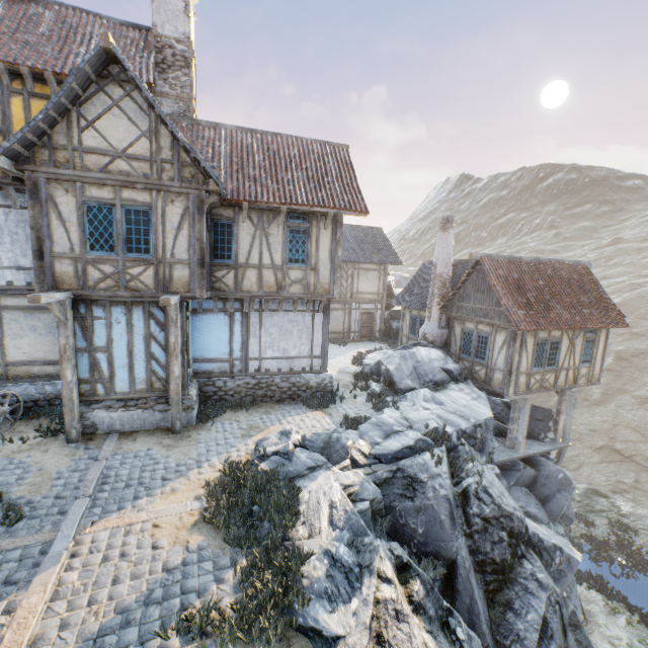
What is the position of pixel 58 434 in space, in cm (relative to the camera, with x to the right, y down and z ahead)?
(-749, 312, 912)

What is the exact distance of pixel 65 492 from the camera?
692 cm

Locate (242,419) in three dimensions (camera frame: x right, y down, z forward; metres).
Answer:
(-2.69, 3.16, 10.69)

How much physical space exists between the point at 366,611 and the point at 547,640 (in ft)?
22.7

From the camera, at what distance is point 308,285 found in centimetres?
1148

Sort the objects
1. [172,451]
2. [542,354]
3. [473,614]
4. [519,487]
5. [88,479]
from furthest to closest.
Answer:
[519,487] → [542,354] → [172,451] → [88,479] → [473,614]

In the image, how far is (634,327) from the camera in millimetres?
37906

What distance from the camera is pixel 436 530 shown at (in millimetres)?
7184

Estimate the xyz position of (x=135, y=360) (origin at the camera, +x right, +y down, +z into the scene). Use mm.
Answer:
(-5487, 1074, 9414)

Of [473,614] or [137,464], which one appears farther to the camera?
[137,464]

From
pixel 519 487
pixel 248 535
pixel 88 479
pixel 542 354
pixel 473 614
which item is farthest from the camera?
pixel 519 487

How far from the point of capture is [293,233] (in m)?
11.1

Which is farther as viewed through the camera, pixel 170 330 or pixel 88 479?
pixel 170 330

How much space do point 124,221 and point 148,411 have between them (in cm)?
546

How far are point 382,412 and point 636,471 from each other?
971 inches

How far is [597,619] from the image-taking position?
13.7 m

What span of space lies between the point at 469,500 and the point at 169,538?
7.02 m

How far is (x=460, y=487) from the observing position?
28.8ft

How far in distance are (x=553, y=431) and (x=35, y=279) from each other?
22.0 meters

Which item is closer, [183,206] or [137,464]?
[137,464]

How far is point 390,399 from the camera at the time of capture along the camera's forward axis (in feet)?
41.3

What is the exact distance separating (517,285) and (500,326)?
2131 mm

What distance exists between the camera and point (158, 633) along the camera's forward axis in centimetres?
421
